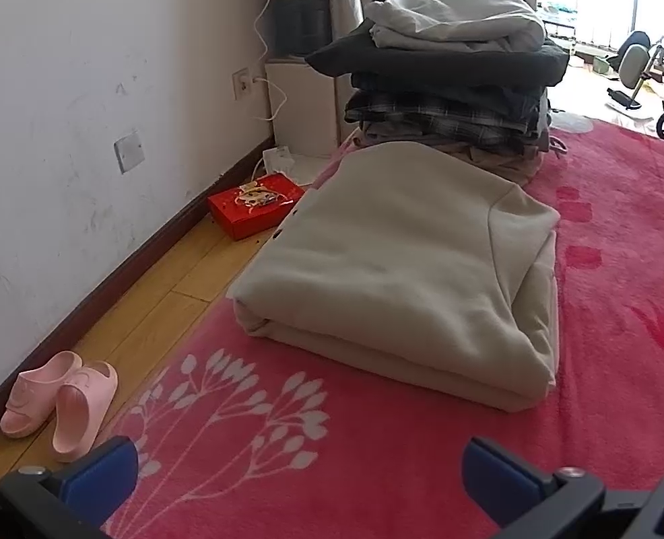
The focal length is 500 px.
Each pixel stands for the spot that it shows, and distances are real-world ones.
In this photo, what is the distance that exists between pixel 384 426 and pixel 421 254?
0.456 ft

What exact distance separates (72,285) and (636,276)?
113.3 centimetres

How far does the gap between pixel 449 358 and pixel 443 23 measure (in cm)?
43.1

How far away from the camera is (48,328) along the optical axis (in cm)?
103.2

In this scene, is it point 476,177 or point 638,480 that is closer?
point 638,480

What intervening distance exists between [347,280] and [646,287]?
0.330m

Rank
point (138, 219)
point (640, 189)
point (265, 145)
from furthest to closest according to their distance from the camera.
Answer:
point (265, 145) → point (138, 219) → point (640, 189)

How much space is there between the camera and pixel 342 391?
36.5 cm

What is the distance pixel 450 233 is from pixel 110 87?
1004 mm

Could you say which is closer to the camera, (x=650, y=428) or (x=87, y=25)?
(x=650, y=428)

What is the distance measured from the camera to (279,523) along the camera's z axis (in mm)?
281

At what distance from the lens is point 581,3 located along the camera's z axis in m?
2.736

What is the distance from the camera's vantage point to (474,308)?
0.351 metres

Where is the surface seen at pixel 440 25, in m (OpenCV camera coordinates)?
(0.135, -0.300, 0.551)

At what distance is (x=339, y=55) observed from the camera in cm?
58.6

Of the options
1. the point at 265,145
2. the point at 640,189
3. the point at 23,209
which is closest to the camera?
the point at 640,189

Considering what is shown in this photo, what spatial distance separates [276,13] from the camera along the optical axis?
1525mm

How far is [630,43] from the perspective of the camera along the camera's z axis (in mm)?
2130

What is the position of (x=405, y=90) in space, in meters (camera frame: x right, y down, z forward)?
(0.095, -0.229, 0.606)

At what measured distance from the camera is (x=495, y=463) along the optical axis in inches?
4.45

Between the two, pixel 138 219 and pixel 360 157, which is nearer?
pixel 360 157

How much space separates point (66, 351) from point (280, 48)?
1200mm

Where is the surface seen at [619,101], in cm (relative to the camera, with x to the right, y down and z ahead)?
(142.3, -86.0, 209.0)
